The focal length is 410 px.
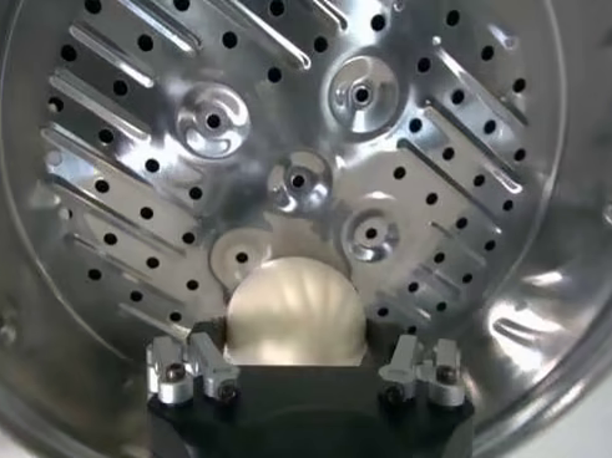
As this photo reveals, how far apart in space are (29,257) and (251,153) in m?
0.122

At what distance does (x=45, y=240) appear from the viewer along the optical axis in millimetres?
197

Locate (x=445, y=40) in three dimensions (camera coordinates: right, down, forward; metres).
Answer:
(0.065, -0.088, 0.195)

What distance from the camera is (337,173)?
21.1 centimetres

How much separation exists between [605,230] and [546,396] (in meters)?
0.083

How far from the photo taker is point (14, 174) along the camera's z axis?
7.10 inches

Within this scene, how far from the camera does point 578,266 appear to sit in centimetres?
21.4

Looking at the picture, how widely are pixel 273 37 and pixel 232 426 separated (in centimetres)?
15.8

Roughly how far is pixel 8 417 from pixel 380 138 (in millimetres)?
203

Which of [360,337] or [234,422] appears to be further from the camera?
[360,337]

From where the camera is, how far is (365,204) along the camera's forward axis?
0.220 meters

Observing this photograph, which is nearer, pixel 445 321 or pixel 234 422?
pixel 234 422

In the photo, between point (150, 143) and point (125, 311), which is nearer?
point (150, 143)

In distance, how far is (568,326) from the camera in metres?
0.207

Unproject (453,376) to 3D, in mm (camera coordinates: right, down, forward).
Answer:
(54, 54, 153)

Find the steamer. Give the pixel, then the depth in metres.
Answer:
(24, 149), 0.179 metres

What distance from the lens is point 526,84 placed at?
0.211 meters

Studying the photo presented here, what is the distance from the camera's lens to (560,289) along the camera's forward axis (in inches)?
8.68
